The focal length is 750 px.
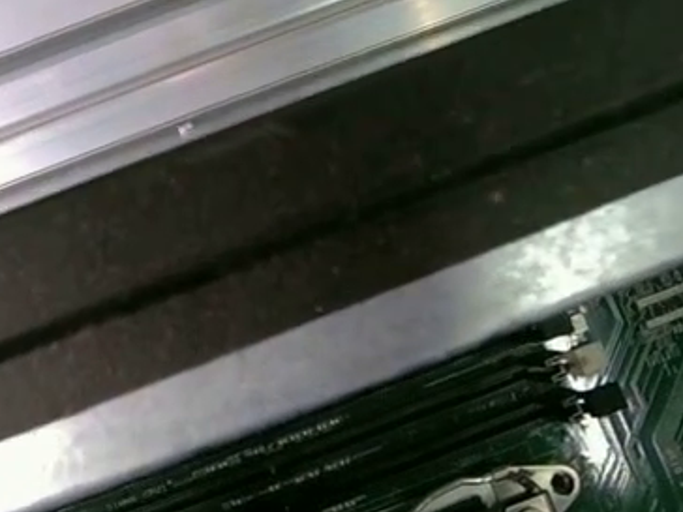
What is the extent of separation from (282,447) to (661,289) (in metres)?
0.106

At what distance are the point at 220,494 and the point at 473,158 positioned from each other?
6.23 inches

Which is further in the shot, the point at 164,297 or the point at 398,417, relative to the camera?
the point at 398,417

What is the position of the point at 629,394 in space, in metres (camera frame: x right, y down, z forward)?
(0.073, 0.035, 0.201)

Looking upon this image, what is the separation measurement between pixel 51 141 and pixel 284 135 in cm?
20.0

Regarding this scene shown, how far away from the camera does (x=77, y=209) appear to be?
45mm

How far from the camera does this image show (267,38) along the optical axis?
235mm

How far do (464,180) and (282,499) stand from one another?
15.6cm

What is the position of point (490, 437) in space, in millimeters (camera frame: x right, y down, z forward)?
(37, 46, 195)

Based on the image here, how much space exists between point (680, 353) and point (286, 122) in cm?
18.4

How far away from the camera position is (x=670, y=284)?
0.206 m

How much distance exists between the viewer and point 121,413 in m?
0.045

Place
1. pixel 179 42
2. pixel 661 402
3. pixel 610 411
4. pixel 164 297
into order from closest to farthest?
pixel 164 297 < pixel 610 411 < pixel 661 402 < pixel 179 42

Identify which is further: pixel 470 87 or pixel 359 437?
pixel 359 437

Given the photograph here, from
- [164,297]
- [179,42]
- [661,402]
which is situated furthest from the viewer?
[179,42]

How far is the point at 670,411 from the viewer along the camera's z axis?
20.2 centimetres

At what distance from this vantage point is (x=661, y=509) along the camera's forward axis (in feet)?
0.651

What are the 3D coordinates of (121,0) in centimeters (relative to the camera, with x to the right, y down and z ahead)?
(-7.0, -8.1, 22.8)

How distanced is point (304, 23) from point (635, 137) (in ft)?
0.658

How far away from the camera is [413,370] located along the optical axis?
0.048m

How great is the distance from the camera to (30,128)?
8.79 inches

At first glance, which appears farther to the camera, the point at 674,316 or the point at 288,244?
the point at 674,316

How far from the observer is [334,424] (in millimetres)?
191
